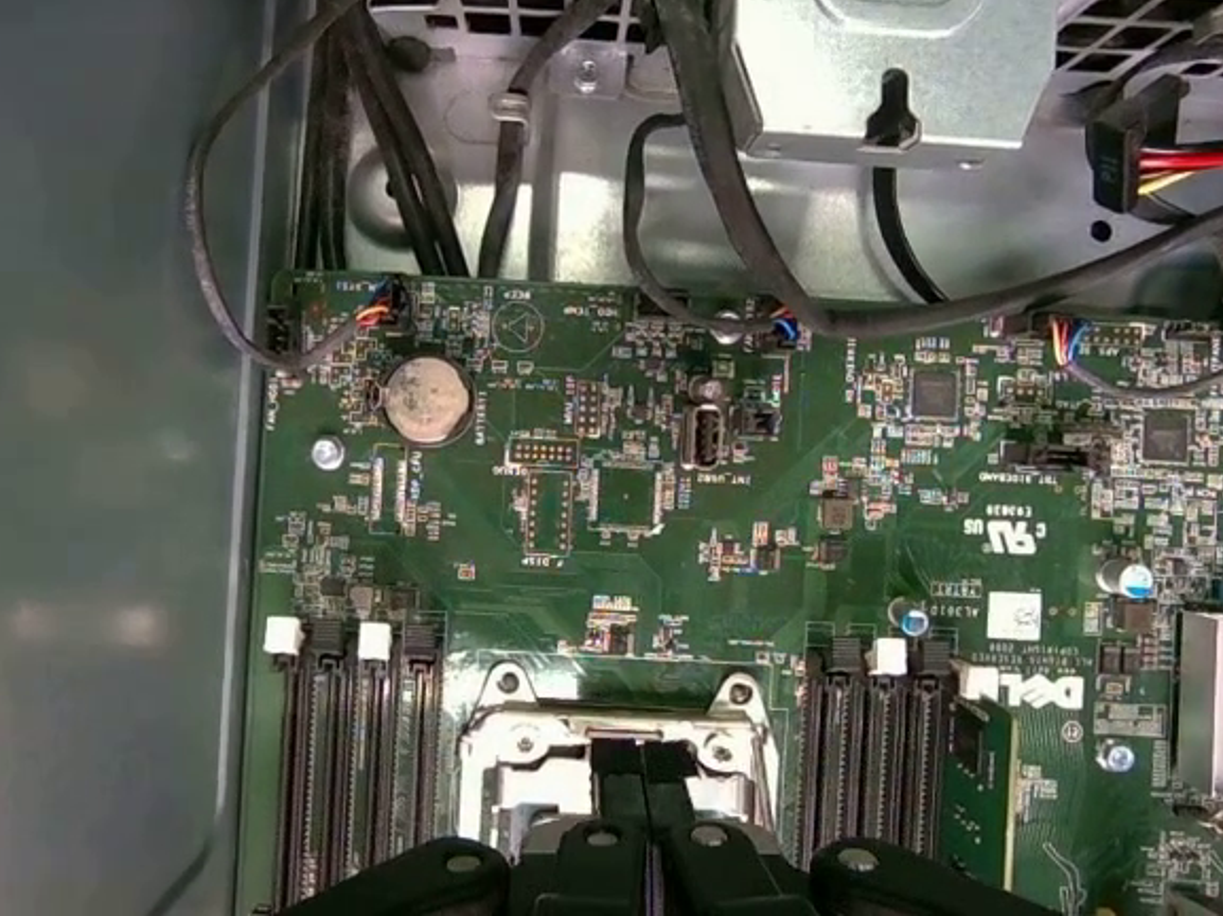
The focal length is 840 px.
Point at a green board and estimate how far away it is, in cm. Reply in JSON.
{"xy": [560, 543], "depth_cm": 20.3}
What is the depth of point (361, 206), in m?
0.220
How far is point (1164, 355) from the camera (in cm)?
20.5
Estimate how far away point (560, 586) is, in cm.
20.2
